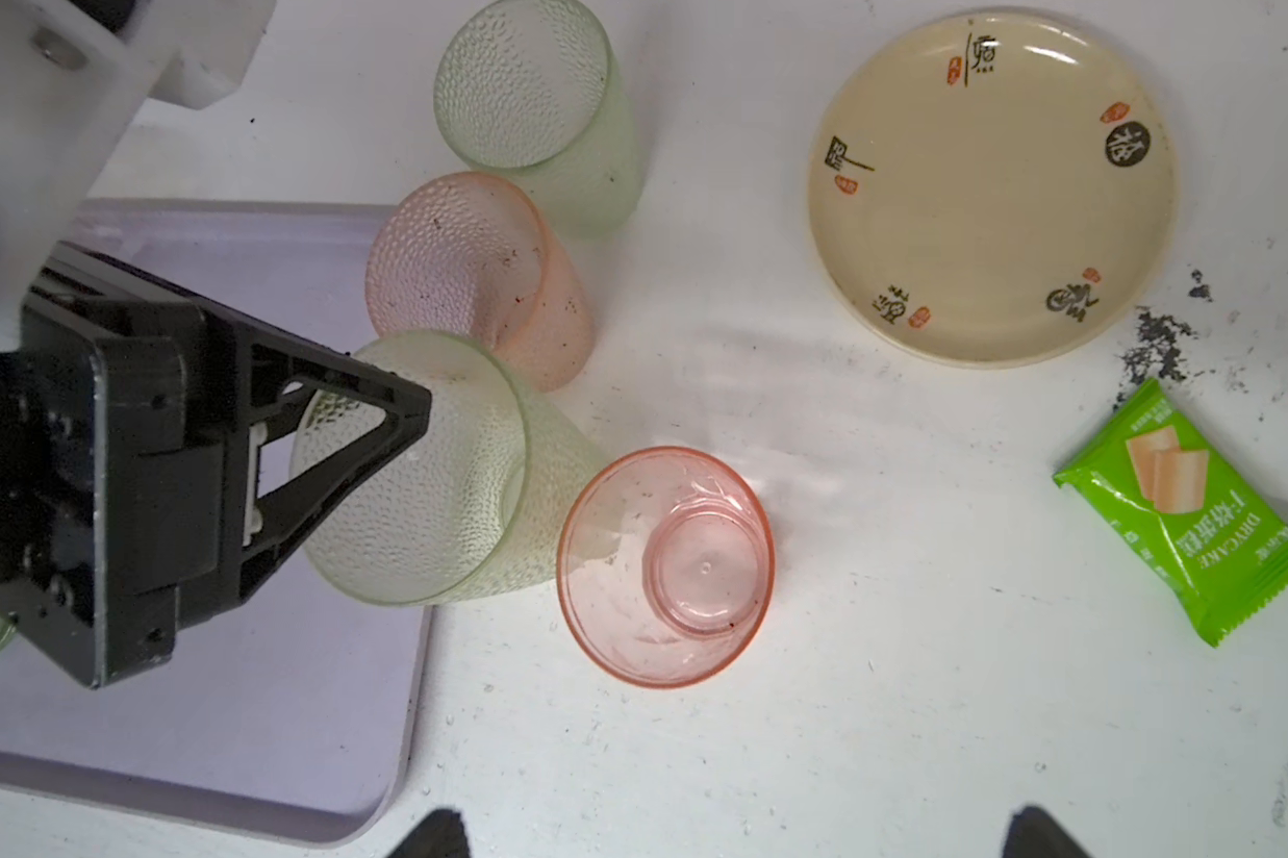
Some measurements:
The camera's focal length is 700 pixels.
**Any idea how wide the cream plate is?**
0.148 m

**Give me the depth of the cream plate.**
0.311 m

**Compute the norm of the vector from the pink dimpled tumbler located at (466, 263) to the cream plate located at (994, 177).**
0.230 m

